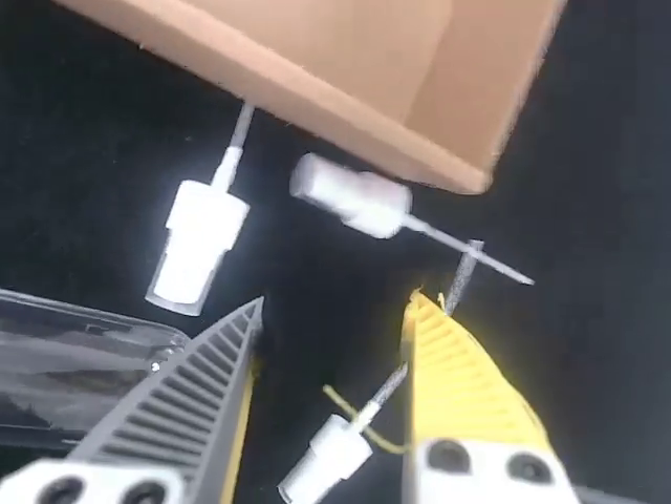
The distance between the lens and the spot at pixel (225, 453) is 3.6 inches.
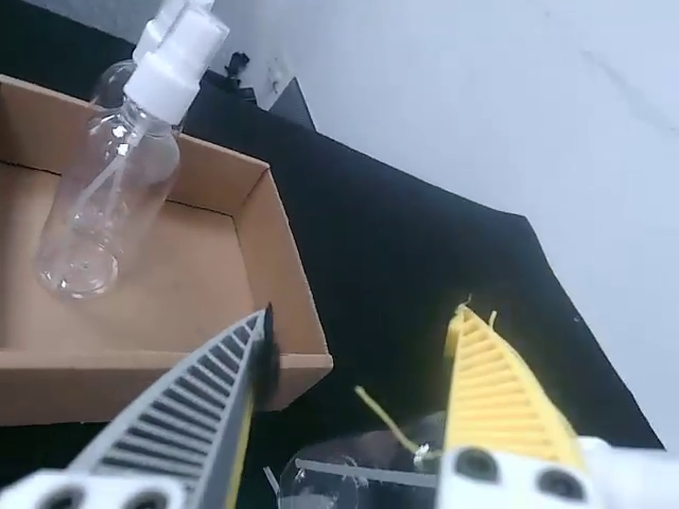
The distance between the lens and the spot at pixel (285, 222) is 12.1 inches.
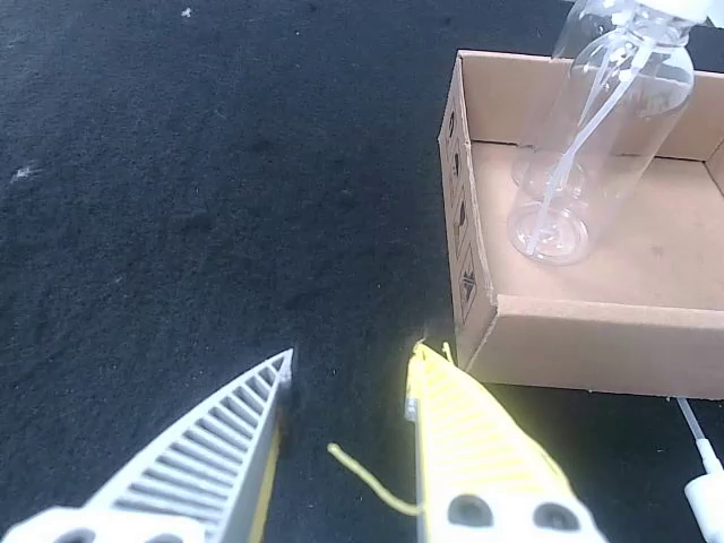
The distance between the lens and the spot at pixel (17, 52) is 11.6 inches.
